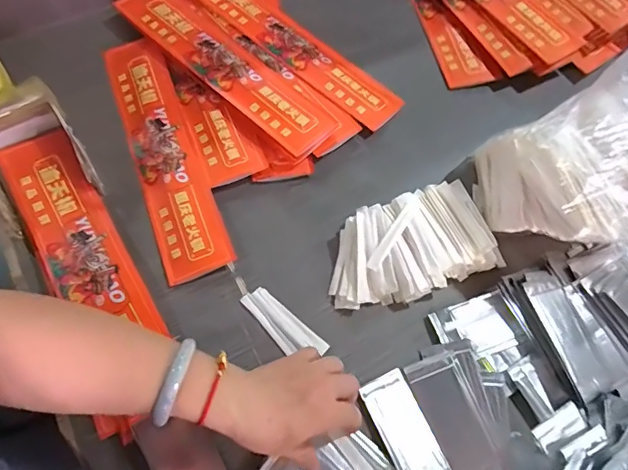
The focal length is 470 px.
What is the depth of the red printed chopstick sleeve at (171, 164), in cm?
55.9
